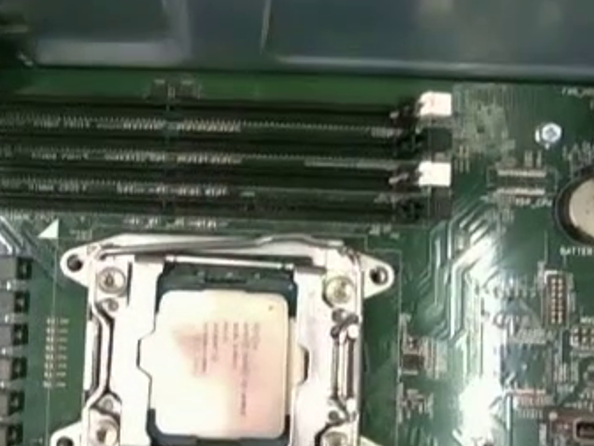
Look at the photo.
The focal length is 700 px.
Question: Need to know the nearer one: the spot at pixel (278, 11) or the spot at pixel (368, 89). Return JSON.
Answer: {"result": "spot at pixel (278, 11)"}

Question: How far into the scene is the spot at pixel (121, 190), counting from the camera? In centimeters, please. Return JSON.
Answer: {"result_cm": 21.6}

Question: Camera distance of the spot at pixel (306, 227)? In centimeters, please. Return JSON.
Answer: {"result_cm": 22.1}

